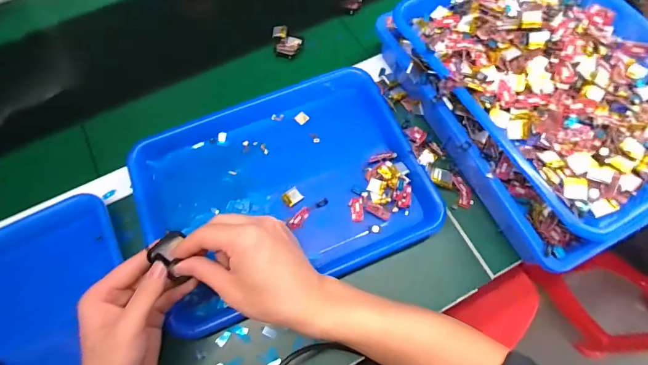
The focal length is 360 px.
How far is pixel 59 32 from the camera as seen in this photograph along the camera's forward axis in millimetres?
721

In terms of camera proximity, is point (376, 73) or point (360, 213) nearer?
point (360, 213)

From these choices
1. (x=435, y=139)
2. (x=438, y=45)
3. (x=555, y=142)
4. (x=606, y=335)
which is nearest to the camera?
(x=555, y=142)

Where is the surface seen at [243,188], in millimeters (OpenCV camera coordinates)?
(-103, 8, 454)

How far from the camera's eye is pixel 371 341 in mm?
303

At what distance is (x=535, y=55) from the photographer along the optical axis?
0.383 meters

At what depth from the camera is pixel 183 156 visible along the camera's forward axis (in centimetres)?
45.8

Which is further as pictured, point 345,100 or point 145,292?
point 345,100

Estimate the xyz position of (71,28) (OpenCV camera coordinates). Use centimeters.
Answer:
(-50.8, -31.1, 72.2)

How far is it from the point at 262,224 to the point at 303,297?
68 millimetres

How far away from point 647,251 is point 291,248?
0.774 meters

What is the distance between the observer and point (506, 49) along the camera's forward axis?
0.403m

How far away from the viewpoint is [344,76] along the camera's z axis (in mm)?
476

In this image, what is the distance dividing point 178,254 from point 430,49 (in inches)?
12.86

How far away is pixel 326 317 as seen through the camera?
29.1 cm

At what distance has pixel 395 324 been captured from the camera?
312 mm

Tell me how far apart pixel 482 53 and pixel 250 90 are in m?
0.351

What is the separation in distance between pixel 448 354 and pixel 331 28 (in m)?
0.467

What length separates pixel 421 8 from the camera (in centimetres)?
43.2

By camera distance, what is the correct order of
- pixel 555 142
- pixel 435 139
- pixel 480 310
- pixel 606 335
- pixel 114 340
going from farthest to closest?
pixel 606 335 → pixel 480 310 → pixel 435 139 → pixel 555 142 → pixel 114 340

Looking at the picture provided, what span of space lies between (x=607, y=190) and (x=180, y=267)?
0.396 m

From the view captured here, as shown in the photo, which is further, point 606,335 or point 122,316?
point 606,335

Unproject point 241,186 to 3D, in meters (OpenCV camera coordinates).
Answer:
(-0.104, 0.005, 0.454)
